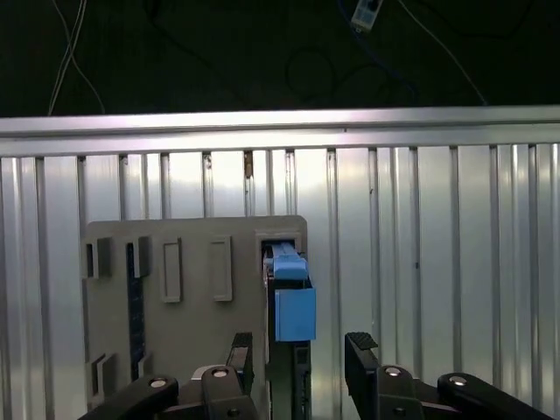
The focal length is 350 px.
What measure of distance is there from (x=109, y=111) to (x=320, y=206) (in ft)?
3.513

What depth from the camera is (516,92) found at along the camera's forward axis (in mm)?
1170

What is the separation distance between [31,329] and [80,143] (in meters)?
0.184

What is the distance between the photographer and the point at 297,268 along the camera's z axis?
0.556 feet

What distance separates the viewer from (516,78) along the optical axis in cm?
116.9

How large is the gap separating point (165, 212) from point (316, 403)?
236mm

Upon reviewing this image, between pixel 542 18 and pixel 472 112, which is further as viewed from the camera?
pixel 542 18

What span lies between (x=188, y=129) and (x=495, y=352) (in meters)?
0.371

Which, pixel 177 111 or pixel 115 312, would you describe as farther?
pixel 177 111

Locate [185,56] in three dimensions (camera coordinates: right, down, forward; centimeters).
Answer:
(-30.6, -52.4, 115.0)

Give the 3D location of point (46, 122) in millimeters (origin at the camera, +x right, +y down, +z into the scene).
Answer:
(-220, -87, 327)

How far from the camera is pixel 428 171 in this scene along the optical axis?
0.336 meters

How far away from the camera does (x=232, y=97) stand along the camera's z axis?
1154 millimetres

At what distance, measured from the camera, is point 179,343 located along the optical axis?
324 mm

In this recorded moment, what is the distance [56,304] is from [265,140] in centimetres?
25.6

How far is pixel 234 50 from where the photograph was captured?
1149 mm

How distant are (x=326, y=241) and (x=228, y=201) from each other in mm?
101

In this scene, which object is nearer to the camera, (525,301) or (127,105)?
(525,301)

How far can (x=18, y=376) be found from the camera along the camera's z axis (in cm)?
33.0

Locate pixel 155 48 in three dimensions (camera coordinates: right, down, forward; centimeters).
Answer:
(-40.9, -55.2, 115.0)

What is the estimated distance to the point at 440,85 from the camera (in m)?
1.162
